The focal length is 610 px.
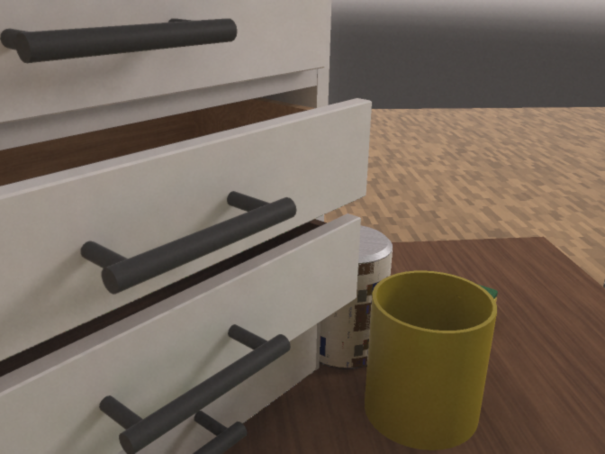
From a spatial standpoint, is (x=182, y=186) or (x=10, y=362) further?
(x=10, y=362)

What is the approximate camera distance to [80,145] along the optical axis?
425 mm

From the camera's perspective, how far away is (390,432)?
452mm

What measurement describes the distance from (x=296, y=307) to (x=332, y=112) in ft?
0.417

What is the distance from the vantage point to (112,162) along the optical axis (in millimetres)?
262

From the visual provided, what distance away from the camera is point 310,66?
396 mm

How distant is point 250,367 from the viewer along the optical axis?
315 mm

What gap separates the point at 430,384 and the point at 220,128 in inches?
9.81

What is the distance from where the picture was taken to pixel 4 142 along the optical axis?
26.9 centimetres

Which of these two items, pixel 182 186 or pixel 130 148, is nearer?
pixel 182 186

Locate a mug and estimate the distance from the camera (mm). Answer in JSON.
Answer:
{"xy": [426, 364], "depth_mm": 416}

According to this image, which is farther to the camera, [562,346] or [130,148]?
[562,346]

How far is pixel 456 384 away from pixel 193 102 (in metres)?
0.260

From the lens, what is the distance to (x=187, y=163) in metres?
0.286

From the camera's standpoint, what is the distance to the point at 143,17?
11.49 inches

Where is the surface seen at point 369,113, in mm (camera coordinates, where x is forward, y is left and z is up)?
(394, -44, 73)

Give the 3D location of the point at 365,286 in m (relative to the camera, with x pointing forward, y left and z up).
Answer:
(0.497, -0.051, -0.049)

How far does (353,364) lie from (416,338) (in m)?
0.127
